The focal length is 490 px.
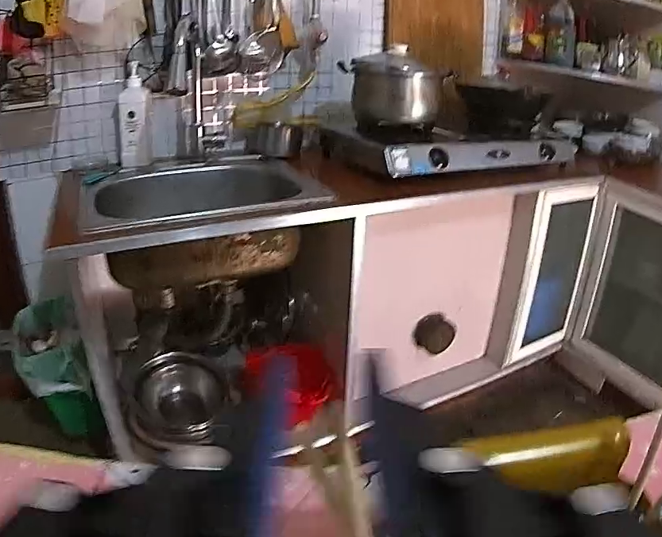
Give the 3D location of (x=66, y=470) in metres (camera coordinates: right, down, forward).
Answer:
(-0.214, 0.168, 0.335)

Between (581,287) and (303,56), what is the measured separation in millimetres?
1187

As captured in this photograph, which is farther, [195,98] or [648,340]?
[648,340]

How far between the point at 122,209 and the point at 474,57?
1362 millimetres

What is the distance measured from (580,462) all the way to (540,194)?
121.2cm

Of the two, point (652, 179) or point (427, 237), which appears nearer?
point (427, 237)

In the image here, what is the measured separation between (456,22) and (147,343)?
1.483m

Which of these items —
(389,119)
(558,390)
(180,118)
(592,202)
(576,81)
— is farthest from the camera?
(576,81)

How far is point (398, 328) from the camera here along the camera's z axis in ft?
4.291

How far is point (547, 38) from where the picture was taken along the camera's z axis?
64.10 inches

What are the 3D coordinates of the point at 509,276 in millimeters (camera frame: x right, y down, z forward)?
(539, 26, 1417)

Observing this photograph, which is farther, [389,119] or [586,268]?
[586,268]

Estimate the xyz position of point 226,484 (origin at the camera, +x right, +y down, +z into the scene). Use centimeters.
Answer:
(-1.9, 3.9, 8.2)

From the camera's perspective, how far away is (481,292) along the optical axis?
1417 millimetres

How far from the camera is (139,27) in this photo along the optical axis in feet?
3.571

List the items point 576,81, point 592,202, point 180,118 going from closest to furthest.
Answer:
1. point 180,118
2. point 592,202
3. point 576,81

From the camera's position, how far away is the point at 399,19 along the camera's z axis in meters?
1.465

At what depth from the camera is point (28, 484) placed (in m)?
0.311

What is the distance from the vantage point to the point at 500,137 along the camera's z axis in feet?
4.305

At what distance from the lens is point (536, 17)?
1635 mm

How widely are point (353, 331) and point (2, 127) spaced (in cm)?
108.5

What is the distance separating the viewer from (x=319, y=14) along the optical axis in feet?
4.350

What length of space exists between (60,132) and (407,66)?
3.094 ft
